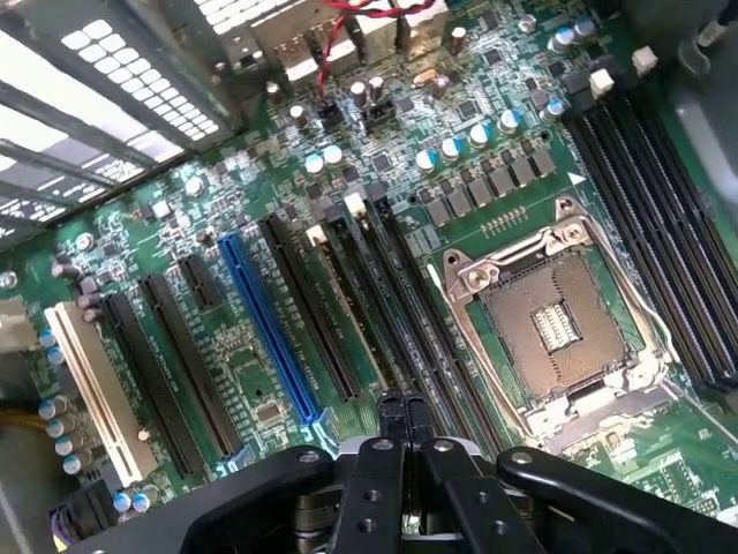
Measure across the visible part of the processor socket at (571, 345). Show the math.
Physical span: about 8.1 cm
Edges: (518, 241), (603, 408)
Span in pixels = sqrt((603 - 518)^2 + (408 - 241)^2) = 187 px
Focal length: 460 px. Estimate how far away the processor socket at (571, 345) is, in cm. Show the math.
Depth = focal length * physical span / span in pixels = 460 * 8.1 / 187 = 19.9 cm
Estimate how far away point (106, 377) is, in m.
0.20
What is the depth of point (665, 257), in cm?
19.6
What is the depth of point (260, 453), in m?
0.21
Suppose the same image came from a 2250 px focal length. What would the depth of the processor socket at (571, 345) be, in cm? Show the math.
Depth = focal length * physical span / span in pixels = 2250 * 8.1 / 187 = 97.5 cm
